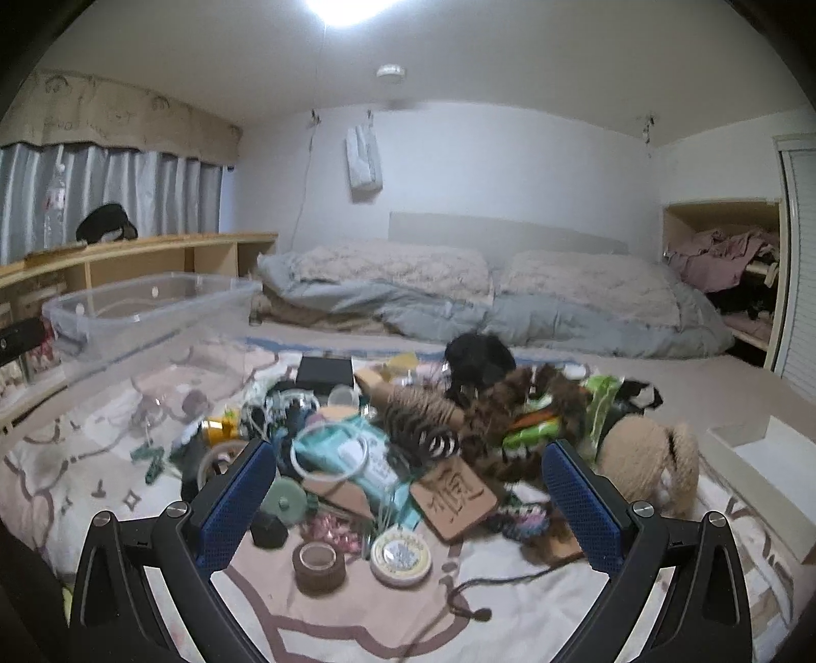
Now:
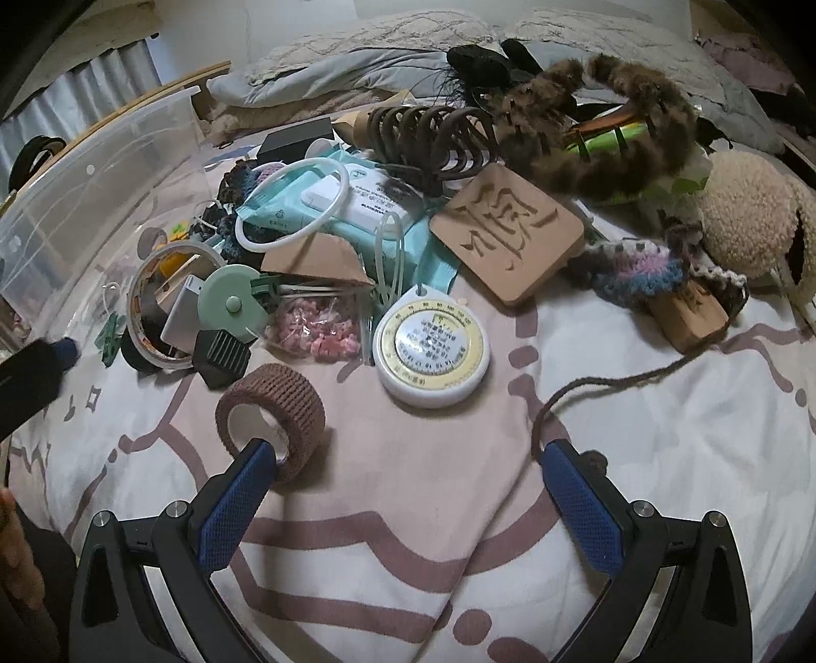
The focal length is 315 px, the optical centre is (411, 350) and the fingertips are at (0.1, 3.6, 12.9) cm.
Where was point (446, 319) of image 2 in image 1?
[411, 544]
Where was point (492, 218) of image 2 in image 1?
[446, 490]
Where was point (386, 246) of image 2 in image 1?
[384, 499]
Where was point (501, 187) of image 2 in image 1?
[455, 471]
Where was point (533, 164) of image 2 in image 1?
[476, 461]
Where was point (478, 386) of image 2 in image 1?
[422, 578]
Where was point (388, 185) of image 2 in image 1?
[389, 455]
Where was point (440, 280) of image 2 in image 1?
[410, 520]
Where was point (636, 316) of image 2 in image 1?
[523, 547]
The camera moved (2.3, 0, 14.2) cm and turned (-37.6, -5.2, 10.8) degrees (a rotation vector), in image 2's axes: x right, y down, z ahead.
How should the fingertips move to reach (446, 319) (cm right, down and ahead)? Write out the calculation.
In image 1: (411, 544)
Lens distortion: too large to triangulate
Depth by eye ~ 14.1 cm
Right of the camera = (x - centre x) * depth / focal length = (446 - 411) * 14.1 / 315 = 1.6 cm
Down from the camera = (y - centre y) * depth / focal length = (319 - 350) * 14.1 / 315 = -1.4 cm
From the fingertips = (right, down, depth) - fingertips = (1.6, -1.4, 14.1) - (0.1, 3.6, 12.9) = (1.5, -5.0, 1.2) cm
Is that point where the fingertips would close? no
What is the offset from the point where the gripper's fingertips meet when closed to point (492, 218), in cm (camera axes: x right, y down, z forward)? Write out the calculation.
In image 1: (446, 490)
Lens distortion: too large to triangulate
Depth by eye ~ 16.1 cm
Right of the camera ~ 4.6 cm
Down from the camera ~ -7.4 cm
From the fingertips = (right, down, depth) - fingertips = (4.6, -7.4, 16.1) - (0.1, 3.6, 12.9) = (4.5, -11.0, 3.2) cm
Is that point where the fingertips would close? no
